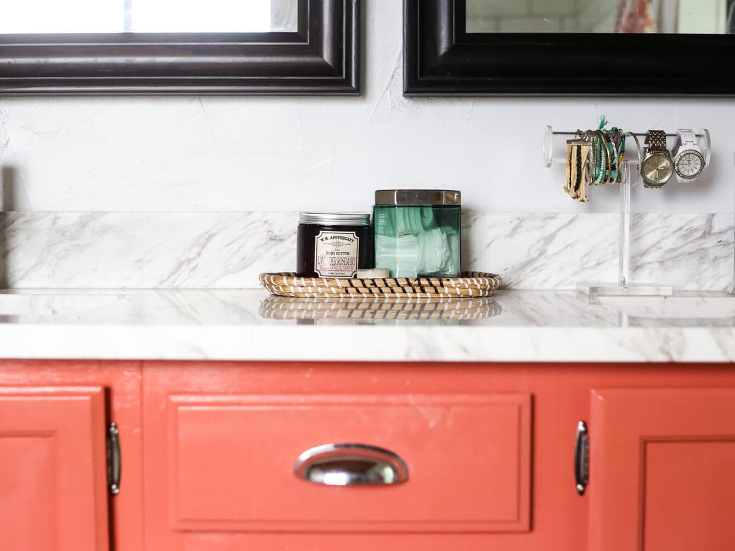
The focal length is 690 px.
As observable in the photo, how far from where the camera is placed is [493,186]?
3.62ft

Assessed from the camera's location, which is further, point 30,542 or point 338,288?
point 338,288

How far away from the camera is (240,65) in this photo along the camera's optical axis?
1060mm

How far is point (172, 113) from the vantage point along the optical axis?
42.8 inches

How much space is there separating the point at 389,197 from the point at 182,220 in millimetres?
345

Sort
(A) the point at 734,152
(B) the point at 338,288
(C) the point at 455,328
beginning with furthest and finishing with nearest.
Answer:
(A) the point at 734,152
(B) the point at 338,288
(C) the point at 455,328

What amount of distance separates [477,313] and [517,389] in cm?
13

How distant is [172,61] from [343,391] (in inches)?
26.0

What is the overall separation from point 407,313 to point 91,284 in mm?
588

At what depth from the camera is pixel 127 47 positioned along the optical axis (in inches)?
41.6

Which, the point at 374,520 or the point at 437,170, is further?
the point at 437,170

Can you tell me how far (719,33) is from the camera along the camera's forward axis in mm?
1073

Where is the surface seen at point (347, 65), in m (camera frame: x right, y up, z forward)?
(-0.03, 0.32, 1.07)

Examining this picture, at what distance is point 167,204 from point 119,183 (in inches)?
3.2

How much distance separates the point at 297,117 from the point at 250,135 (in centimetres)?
8

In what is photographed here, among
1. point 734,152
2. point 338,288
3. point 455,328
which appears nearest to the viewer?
point 455,328

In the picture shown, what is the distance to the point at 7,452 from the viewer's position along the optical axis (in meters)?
0.63

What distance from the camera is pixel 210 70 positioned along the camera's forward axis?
1059 mm

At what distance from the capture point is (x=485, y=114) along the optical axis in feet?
3.60

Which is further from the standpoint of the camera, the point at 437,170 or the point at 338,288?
the point at 437,170

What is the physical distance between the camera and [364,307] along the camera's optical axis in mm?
813

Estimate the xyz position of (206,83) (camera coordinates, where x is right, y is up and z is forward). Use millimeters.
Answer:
(-248, 296, 1064)

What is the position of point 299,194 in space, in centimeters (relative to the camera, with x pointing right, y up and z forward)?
(-11, 13, 110)
